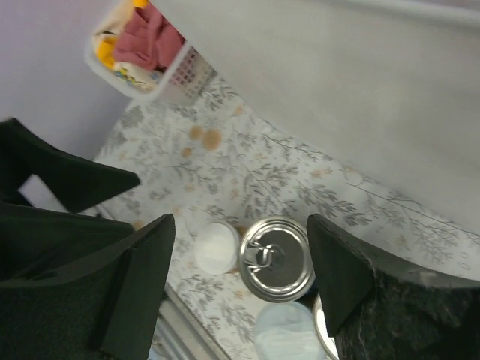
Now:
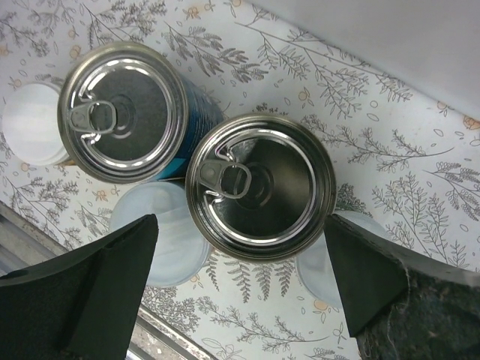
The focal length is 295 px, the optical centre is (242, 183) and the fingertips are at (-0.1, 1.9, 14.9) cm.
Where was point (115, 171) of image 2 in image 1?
[267, 292]
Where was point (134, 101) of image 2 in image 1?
[283, 250]
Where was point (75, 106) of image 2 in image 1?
[247, 248]
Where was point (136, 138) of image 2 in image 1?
[282, 273]
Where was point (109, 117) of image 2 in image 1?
[268, 258]
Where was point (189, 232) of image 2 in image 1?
[310, 342]
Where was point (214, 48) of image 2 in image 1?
[330, 199]
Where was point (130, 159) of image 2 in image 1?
[277, 286]
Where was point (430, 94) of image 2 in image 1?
out of view
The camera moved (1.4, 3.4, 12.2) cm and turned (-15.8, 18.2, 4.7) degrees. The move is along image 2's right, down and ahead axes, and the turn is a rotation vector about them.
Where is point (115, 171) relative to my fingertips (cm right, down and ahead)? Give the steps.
Match in image 1: (267, 292)
Lens distortion: small
With the camera's turn undone = (267, 292) rotated by (15.8, -18.2, -4.7) degrees = (178, 208)
Shift in x = 178 - 115 = 63 px
Pixels from centre = 178 - 242 = -64 px
Depth = (focal length * move right - pixels from centre * move ahead) / shift = (295 * 1.4 - (-64) * 12.2) / 63 = (413 - (-780.8)) / 63 = 1193.8 / 63 = 18.9 cm
Right of the camera = (x - centre x) * depth / focal length = (115 - 242) * 18.9 / 295 = -8.1 cm
Down from the camera = (y - centre y) * depth / focal length = (171 - 183) * 18.9 / 295 = -0.8 cm
Offset = (right, down, depth) - fingertips = (-8.1, -0.8, 18.9) - (-0.1, 1.9, 14.9) = (-8.0, -2.7, 4.0) cm
Would the fingertips close on that exact spot? no
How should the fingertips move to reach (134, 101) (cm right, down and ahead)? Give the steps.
Match in image 1: (283, 250)
Lens distortion: small
With the camera's turn undone = (283, 250) rotated by (15.8, -18.2, -4.7) degrees = (190, 167)
Shift in y = 167 - 101 = 66 px
Pixels from centre = 167 - 183 = -16 px
Depth = (focal length * move down - pixels from centre * move ahead) / shift = (295 * 3.4 - (-16) * 12.2) / 66 = (1003 - (-195.2)) / 66 = 1198.2 / 66 = 18.2 cm
Right of the camera = (x - centre x) * depth / focal length = (134 - 242) * 18.2 / 295 = -6.7 cm
Down from the camera = (y - centre y) * depth / focal length = (101 - 183) * 18.2 / 295 = -5.1 cm
Offset = (right, down, depth) - fingertips = (-6.7, -5.1, 18.2) - (-0.1, 1.9, 14.9) = (-6.6, -7.0, 3.3) cm
Would the fingertips close on that exact spot? no
